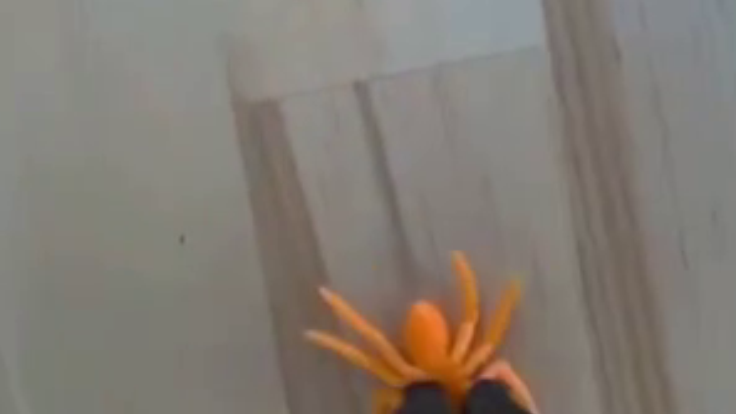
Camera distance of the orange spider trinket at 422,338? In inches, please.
4.2
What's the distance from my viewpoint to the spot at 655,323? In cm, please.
10.2
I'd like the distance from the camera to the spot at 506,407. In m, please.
0.094
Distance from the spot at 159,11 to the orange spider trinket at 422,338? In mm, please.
56
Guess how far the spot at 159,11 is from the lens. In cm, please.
11.2
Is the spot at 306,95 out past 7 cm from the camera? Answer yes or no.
yes
